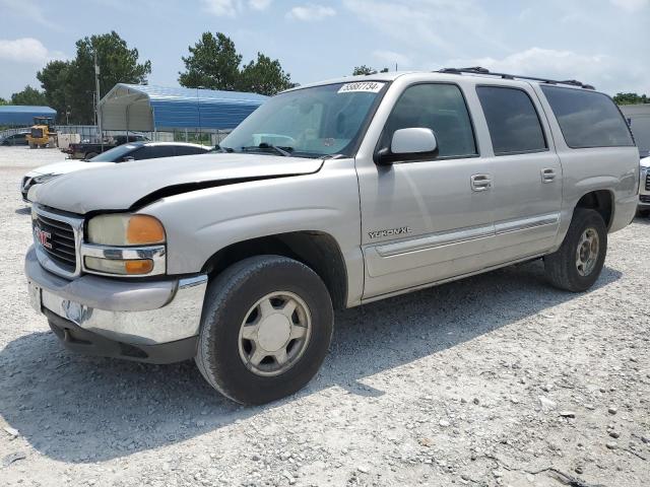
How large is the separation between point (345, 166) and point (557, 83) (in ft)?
9.69

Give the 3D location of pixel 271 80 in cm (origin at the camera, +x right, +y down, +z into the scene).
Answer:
(-519, -1586, 5216)

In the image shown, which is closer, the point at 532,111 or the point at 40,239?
the point at 40,239

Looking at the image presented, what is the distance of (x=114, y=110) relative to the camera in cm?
3397

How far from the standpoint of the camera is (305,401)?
2.99 metres

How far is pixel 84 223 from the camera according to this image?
2617 millimetres

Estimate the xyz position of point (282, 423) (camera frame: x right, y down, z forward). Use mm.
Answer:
(-217, 928, 2760)

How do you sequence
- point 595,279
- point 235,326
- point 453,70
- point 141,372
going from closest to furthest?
point 235,326 → point 141,372 → point 453,70 → point 595,279

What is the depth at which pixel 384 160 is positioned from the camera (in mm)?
3215

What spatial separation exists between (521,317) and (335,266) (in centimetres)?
205

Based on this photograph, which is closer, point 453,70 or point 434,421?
point 434,421

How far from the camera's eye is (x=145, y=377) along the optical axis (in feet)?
10.7

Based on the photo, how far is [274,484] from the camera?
7.51 ft

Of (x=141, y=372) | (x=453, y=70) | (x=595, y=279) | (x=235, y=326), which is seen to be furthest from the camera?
(x=595, y=279)

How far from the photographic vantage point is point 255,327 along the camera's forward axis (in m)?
2.81

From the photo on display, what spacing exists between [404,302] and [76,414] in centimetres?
282

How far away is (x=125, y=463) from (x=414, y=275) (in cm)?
201

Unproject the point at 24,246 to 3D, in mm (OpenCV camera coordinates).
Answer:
(-3880, 33, 6930)

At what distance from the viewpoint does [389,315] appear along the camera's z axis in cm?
445

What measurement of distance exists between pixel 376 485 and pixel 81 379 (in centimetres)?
193

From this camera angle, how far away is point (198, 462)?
7.97 ft

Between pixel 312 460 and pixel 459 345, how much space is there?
1.71m

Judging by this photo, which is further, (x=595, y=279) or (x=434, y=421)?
(x=595, y=279)
